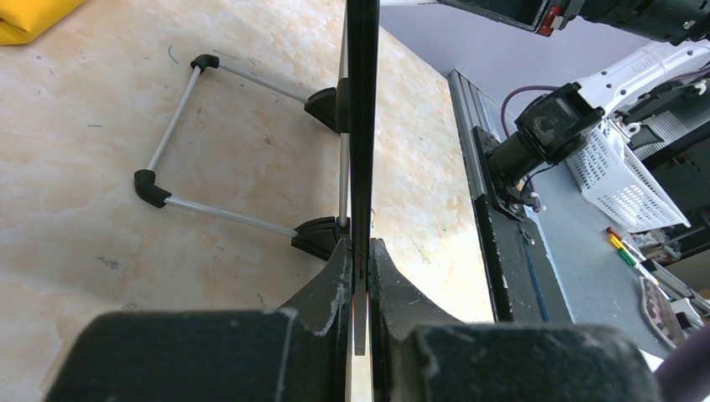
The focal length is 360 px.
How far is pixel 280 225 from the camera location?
0.257m

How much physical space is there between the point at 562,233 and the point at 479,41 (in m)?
0.409

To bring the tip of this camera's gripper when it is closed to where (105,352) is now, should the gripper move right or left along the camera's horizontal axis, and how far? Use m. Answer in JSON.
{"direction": "left", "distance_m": 0.023}

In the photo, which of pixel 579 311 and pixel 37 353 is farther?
pixel 579 311

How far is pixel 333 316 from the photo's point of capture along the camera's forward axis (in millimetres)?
73

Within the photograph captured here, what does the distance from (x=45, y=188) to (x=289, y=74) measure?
0.821 feet

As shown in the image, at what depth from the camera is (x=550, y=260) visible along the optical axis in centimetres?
49.5

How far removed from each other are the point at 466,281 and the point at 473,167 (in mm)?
221

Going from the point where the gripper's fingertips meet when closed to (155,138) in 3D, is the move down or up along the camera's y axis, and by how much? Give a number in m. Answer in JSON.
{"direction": "up", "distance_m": 0.061}

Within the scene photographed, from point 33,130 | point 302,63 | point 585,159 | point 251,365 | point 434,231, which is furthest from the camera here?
point 585,159

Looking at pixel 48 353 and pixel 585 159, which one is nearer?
pixel 48 353

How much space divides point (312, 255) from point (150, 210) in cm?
10.8

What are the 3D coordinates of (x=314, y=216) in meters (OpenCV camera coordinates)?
(-0.037, 0.012, 0.287)

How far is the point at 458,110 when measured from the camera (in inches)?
25.51

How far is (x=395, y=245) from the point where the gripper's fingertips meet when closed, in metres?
0.178

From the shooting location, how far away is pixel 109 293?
174 millimetres

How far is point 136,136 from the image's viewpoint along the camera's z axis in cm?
23.1

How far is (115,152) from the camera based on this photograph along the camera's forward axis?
0.711 feet

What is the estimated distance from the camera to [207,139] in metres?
0.265

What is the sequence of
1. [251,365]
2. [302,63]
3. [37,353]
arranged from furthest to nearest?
[302,63] > [37,353] > [251,365]

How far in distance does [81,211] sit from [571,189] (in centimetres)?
86.3

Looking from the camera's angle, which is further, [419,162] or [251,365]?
[419,162]

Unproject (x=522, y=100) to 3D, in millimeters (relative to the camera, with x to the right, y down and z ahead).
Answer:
(360, -226, 805)

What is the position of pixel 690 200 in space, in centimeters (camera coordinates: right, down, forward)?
(307.6, -0.3, 333.7)

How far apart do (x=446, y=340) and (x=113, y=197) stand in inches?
8.79

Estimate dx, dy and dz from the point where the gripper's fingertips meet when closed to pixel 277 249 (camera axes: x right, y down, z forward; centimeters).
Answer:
(-5.7, 1.4, 9.9)

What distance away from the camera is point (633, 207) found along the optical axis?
0.843m
